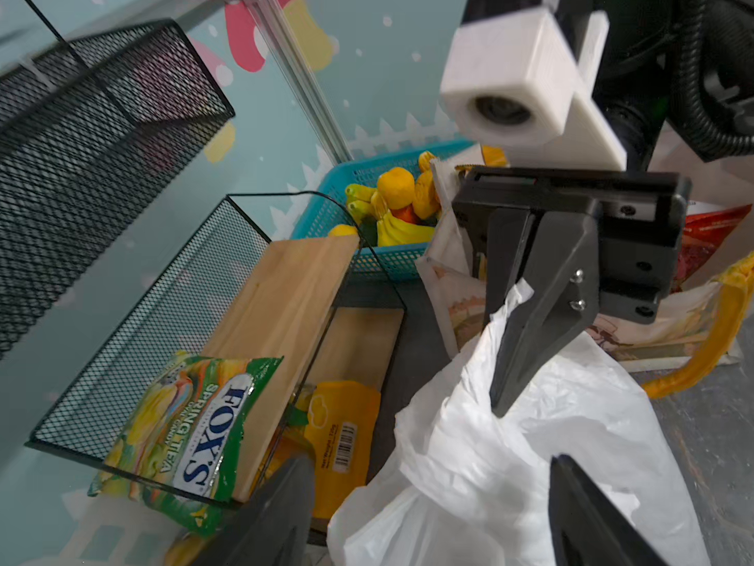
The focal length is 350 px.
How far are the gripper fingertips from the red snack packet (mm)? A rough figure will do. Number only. 332
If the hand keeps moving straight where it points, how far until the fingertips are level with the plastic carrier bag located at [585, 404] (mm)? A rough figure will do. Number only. 62
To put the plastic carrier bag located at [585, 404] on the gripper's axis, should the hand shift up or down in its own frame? down
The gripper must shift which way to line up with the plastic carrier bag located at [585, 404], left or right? right
